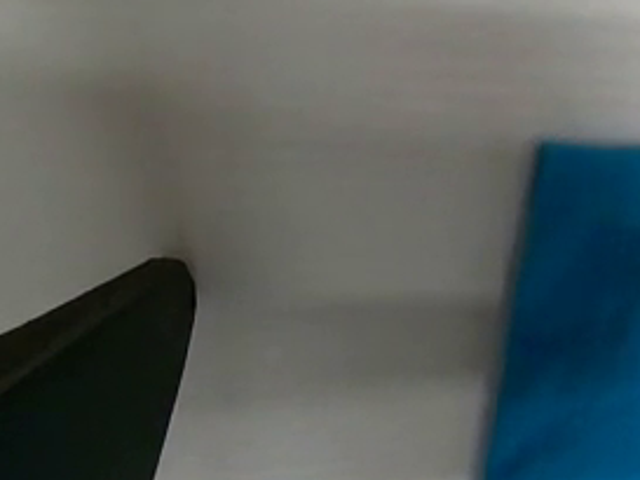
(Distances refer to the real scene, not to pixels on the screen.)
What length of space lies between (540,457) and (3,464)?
113 mm

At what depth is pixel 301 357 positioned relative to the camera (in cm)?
16.6

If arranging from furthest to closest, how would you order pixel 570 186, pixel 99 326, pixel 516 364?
1. pixel 516 364
2. pixel 570 186
3. pixel 99 326

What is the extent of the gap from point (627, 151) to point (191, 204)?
69 millimetres

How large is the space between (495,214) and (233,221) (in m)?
0.042

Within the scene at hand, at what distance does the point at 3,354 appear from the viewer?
0.109 m

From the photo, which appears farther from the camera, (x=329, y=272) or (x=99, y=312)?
(x=329, y=272)

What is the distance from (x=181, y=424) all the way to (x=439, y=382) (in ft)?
0.155

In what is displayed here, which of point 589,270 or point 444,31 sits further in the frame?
point 589,270

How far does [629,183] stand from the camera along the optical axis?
0.474 ft

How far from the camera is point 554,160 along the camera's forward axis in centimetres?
14.2

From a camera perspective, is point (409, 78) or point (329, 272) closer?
point (409, 78)

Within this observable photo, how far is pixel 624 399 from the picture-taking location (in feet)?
0.566

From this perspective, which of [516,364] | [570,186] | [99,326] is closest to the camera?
[99,326]

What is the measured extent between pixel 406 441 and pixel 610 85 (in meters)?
0.080

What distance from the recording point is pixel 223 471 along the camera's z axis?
0.182 metres

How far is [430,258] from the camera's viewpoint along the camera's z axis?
153 millimetres

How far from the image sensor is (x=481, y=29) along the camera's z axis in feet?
0.425

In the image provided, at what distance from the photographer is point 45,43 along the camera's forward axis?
0.132 m

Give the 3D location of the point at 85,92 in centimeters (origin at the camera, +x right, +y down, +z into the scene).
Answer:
(-3.3, -2.1, 13.7)

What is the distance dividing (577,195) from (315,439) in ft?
0.226

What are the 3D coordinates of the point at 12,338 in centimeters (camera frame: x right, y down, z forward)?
(-3.5, 1.1, 11.5)

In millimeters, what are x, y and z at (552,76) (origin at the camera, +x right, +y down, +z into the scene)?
(35, -25, 134)
